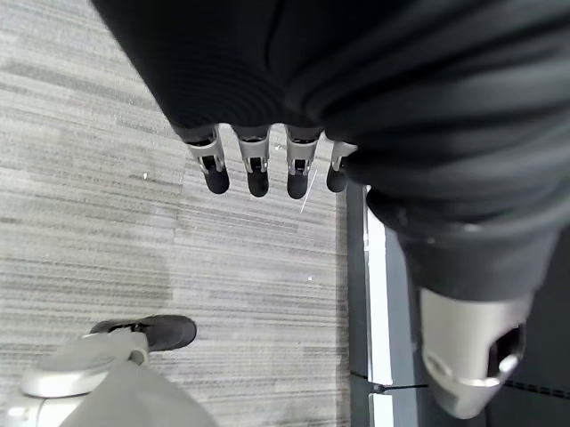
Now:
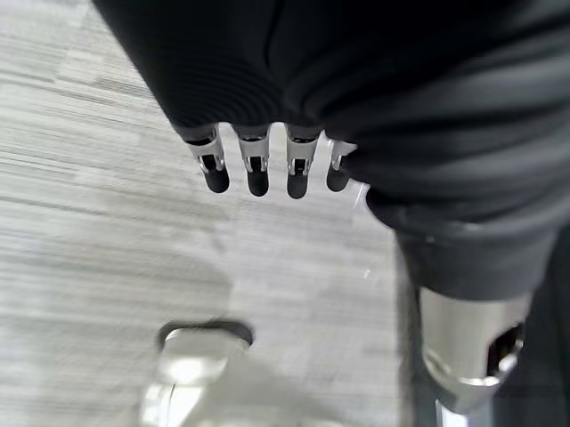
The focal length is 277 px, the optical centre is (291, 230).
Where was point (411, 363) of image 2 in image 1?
[348, 363]
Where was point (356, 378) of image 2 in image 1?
[297, 381]
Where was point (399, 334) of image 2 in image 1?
[338, 335]
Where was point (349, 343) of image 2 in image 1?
[291, 348]
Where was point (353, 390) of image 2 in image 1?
[293, 392]
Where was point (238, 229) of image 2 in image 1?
[178, 236]
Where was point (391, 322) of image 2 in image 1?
[331, 324]
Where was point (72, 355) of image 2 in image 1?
out of view
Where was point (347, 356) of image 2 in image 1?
[289, 360]
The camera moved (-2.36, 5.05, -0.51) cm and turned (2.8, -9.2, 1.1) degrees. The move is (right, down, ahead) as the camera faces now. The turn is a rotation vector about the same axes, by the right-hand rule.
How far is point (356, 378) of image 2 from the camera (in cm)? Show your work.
Same point in image 1: (297, 381)
Lens distortion: small
Without the rotation = (297, 381) rotated by (-2.8, 9.2, -1.1) degrees = (346, 401)
Shift in y = 401 − 378 = 23 px
Pixels from centre = 401 − 230 = 171 px
Depth = (focal length × move down − pixels from centre × move ahead) / shift = (277 × 5.05 − 171 × (-0.51)) / 23 = (1398.85 − (-87.21)) / 23 = 1486.06 / 23 = 64.6 cm
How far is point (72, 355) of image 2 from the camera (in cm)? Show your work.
Same point in image 1: out of view, so can't triangulate
Estimated depth ≈ 52.5 cm
